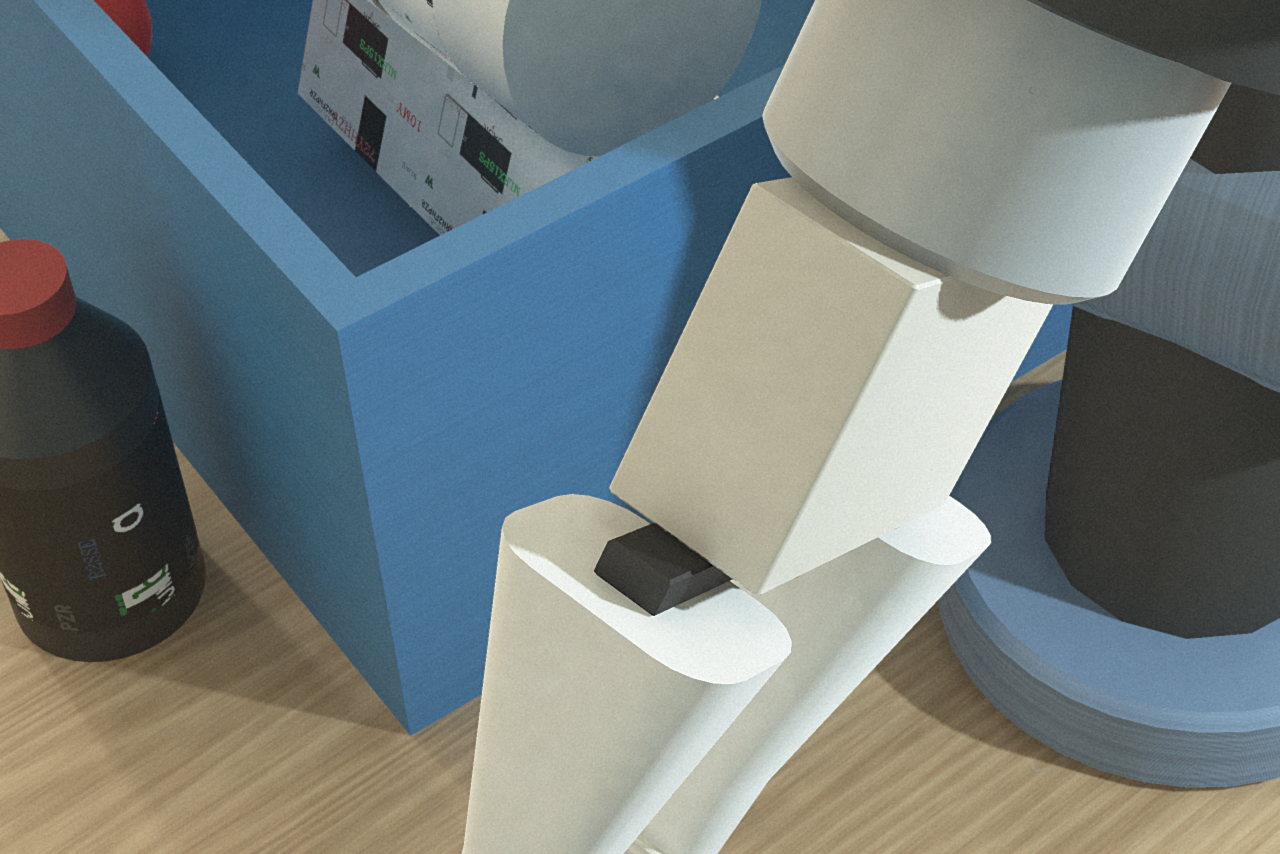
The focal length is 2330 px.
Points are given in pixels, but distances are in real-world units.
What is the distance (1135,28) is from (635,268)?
35.6 cm

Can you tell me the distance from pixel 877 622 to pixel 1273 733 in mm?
319

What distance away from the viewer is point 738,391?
312 mm

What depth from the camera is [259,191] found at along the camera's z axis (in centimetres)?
60.5

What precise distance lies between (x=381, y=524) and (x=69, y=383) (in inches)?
3.90

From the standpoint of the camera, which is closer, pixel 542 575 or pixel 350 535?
pixel 542 575

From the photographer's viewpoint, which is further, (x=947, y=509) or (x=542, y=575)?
(x=947, y=509)

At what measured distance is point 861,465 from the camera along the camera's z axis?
0.32m

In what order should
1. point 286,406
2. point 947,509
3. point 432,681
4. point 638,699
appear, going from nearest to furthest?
point 638,699 < point 947,509 < point 286,406 < point 432,681

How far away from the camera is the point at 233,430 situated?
70.2 centimetres

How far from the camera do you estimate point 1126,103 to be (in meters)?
0.29

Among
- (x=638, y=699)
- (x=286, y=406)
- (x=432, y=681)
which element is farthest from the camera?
(x=432, y=681)

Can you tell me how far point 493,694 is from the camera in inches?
12.80

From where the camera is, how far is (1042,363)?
78.9cm

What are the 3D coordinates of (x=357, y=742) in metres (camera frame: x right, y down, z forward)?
(-0.084, 0.094, 0.693)

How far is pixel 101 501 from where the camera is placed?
0.67 meters

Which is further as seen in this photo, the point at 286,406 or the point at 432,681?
the point at 432,681

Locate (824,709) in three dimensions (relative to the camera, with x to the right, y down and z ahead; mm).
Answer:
(30, 46, 381)

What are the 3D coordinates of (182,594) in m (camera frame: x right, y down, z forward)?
(-0.141, 0.052, 0.719)

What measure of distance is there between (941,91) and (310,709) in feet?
1.47

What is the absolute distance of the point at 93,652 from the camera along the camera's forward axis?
71.3cm

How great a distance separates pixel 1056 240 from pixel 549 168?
0.46m

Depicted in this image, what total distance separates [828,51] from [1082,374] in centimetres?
33.9
